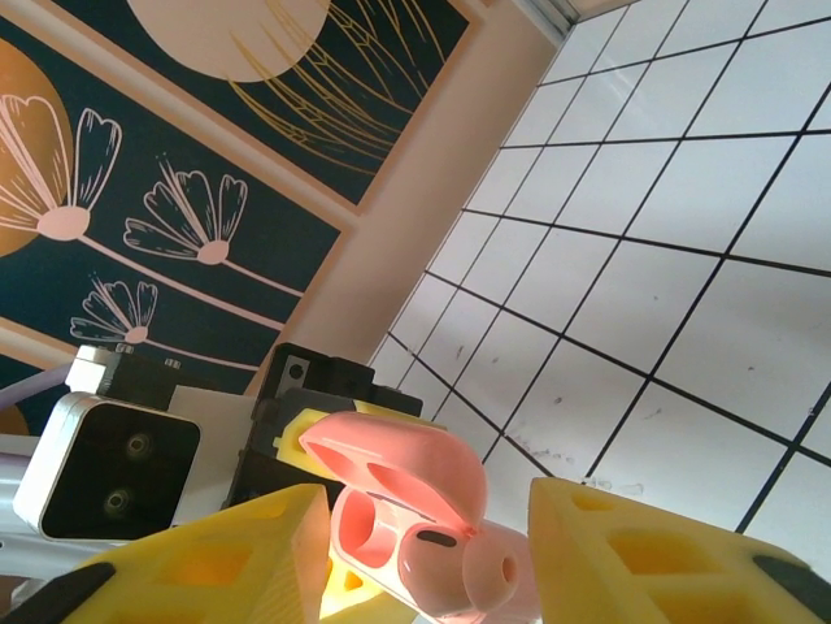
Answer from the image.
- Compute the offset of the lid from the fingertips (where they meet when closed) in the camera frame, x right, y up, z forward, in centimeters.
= (-0.2, 0.3, 1.6)
